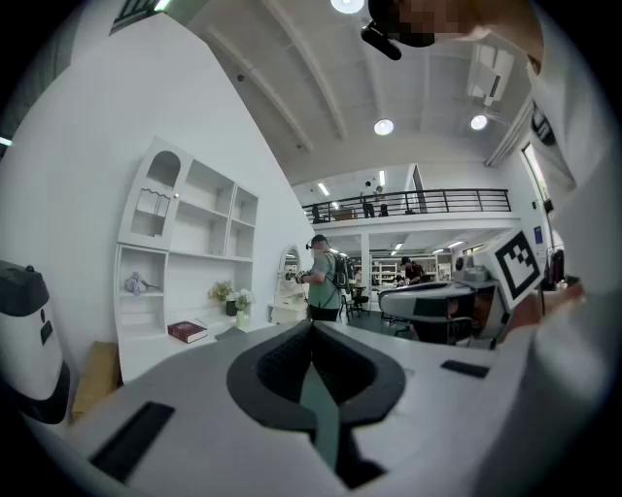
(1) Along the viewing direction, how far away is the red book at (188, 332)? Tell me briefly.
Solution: From the viewpoint of this photo, the red book at (188, 332) is 2.1 feet away.
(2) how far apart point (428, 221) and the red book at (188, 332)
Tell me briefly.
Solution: Measured in 3D, the distance from point (428, 221) to the red book at (188, 332) is 17.9 feet.
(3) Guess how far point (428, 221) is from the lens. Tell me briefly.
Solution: In this image, the depth of point (428, 221) is roughly 12.2 feet.
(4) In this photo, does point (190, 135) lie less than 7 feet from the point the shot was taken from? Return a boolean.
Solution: true
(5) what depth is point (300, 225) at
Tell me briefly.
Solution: The estimated depth of point (300, 225) from the camera is 8.8 feet.
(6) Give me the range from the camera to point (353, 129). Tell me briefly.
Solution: The range from the camera to point (353, 129) is 14.7 feet.
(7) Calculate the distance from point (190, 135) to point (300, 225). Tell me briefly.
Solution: The distance from point (190, 135) to point (300, 225) is 6.8 feet.
